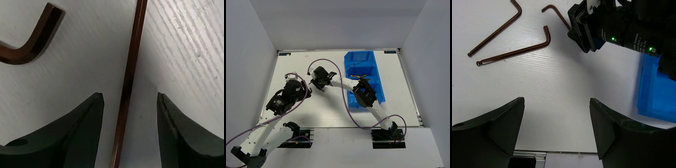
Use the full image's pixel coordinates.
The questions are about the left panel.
<question>Tell me the distance from the viewpoint to the hex key at (138, 25). [inches] No need to be exact.</question>
<answer>6</answer>
